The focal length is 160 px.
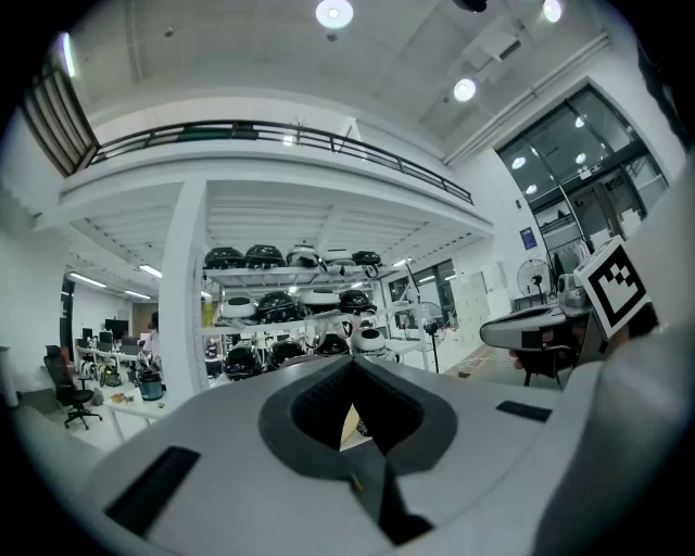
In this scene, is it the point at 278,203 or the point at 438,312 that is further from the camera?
the point at 438,312

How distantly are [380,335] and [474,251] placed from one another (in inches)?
153.34

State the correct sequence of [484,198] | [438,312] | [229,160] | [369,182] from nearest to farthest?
[229,160]
[369,182]
[484,198]
[438,312]

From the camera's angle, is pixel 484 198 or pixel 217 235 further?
pixel 484 198

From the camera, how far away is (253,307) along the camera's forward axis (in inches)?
45.50

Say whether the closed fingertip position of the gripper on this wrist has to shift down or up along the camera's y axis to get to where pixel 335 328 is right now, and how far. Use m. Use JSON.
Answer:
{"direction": "down", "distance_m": 0.371}

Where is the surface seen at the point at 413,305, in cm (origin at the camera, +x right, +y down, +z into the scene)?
(67.1, 31.9, 164.9)

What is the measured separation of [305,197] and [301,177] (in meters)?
0.205

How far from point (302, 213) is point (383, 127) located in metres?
2.926

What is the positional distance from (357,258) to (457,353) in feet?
11.633

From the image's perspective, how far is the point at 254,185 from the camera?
123.6cm

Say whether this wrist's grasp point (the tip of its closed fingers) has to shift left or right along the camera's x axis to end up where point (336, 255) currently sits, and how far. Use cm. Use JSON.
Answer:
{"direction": "left", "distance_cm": 12.5}

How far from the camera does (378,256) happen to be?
167.2 cm

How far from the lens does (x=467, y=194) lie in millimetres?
3570

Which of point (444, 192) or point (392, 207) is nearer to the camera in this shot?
point (392, 207)

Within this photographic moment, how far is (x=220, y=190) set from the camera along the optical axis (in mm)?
1166

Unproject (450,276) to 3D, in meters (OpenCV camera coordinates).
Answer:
(3.201, 0.028, 4.749)

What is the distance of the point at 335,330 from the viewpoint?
1290mm

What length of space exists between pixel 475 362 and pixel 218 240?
4.812 meters

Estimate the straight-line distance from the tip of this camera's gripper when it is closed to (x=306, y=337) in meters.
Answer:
1.174

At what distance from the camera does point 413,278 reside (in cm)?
174.0

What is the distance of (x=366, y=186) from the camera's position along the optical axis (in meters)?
1.705

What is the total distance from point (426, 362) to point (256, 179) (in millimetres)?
2437

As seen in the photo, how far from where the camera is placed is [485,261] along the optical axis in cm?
339.8

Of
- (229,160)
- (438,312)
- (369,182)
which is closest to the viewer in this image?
(229,160)

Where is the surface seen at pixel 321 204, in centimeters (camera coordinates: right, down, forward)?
(-37.2, -96.0, 210.2)

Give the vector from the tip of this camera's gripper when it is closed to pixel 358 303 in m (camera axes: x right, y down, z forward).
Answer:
(0.074, 0.190, 1.295)
